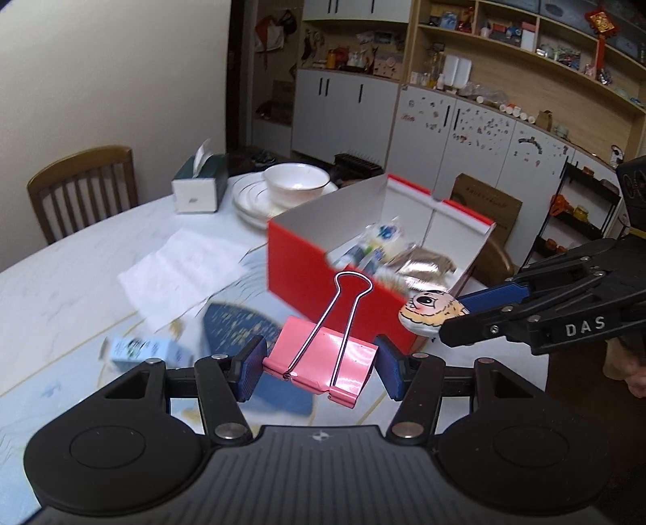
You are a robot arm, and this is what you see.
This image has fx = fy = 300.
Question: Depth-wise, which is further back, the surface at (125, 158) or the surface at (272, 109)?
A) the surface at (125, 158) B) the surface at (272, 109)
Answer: B) the surface at (272, 109)

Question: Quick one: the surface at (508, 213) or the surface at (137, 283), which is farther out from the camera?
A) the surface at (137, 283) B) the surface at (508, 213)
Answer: B) the surface at (508, 213)

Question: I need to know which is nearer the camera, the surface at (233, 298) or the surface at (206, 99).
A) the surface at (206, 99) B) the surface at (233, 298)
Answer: B) the surface at (233, 298)

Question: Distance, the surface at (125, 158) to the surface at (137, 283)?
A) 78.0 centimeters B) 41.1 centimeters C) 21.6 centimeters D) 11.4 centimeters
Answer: A) 78.0 centimeters

